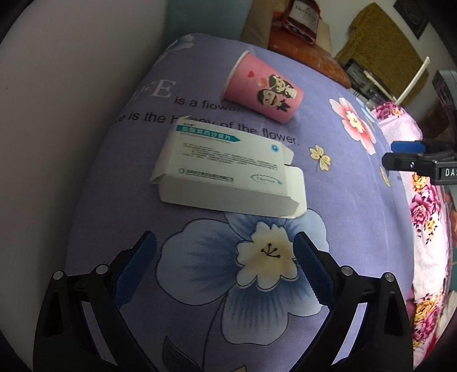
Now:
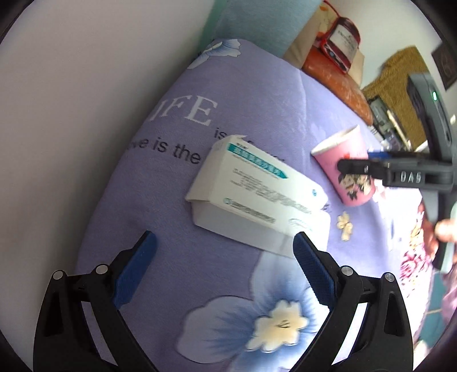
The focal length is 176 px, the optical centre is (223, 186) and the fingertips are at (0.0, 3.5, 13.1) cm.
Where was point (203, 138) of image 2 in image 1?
[166, 106]
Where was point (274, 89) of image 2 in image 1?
[225, 63]
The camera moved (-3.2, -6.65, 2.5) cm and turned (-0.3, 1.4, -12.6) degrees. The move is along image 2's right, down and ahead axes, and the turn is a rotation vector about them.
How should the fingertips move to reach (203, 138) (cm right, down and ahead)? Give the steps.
Same point in image 1: (166, 106)
Lens distortion: too large to triangulate
Depth by eye ~ 16.3 cm
Right of the camera = (x - centre x) * depth / focal length = (203 - 223) * 16.3 / 176 = -1.9 cm
Down from the camera = (y - centre y) * depth / focal length = (138 - 186) * 16.3 / 176 = -4.4 cm
Offset = (right, down, depth) - fingertips = (-1.9, -4.4, 16.3) - (0.0, 3.5, 13.1) = (-1.9, -7.9, 3.2) cm
Between the fingers? no
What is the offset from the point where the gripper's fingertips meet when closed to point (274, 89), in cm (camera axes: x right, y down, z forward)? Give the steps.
Same point in image 1: (225, 63)
Lens distortion: noticeable, but triangulation still works here
With the camera's turn undone = (225, 63) rotated by (0.3, -1.4, 12.6) degrees = (248, 65)
Shift in x = 248 - 274 = -26 px
Pixels from centre = 248 - 223 = 25 px
Depth = (focal length * move right - pixels from centre * move ahead) / shift = (176 * (-3.2) - 25 * 2.5) / (-26) = (-563.2 - 62.5) / (-26) = -625.7 / (-26) = 24.1 cm
Right of the camera ~ 8.2 cm
Down from the camera ~ -15.3 cm
Offset = (right, down, depth) - fingertips = (8.2, -15.3, 24.1) - (0.0, 3.5, 13.1) = (8.2, -18.8, 11.0) cm
Between the fingers? no
